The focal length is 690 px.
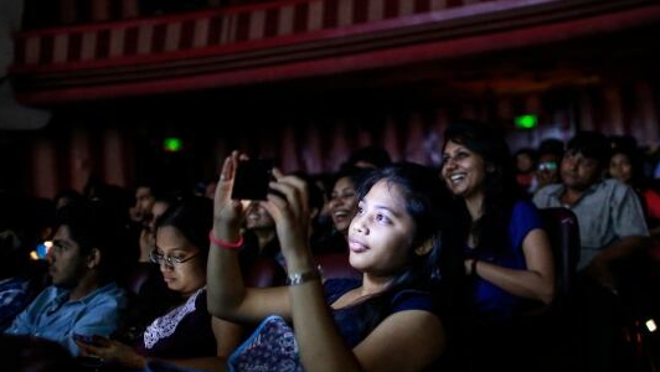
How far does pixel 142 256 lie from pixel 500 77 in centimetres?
597

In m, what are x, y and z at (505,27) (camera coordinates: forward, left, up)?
(6.62, -1.67, 1.51)

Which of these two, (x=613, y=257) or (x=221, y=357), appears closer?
(x=221, y=357)

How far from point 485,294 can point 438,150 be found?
27.7 ft

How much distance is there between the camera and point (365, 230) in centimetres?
135

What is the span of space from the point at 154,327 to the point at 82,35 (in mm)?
7340

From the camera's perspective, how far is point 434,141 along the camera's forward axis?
420 inches

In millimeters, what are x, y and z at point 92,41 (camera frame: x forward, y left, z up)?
(8288, 2896, 1760)

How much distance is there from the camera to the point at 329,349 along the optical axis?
110 cm

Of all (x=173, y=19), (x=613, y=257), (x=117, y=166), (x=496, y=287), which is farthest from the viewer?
(x=117, y=166)

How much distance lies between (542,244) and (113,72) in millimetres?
6883

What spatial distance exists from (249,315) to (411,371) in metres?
0.46

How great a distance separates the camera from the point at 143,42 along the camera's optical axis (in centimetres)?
818

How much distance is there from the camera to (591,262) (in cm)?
274

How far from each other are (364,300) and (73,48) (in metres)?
7.88

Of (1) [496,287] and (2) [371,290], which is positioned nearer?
(2) [371,290]

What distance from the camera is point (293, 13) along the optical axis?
7766 millimetres

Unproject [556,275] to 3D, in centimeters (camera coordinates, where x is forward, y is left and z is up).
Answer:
(217, -69, -27)

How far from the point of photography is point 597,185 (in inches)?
122

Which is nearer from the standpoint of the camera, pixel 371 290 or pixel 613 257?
pixel 371 290

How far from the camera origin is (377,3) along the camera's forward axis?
7.37m

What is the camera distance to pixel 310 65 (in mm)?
7415

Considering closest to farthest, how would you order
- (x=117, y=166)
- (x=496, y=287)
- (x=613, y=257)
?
(x=496, y=287) → (x=613, y=257) → (x=117, y=166)
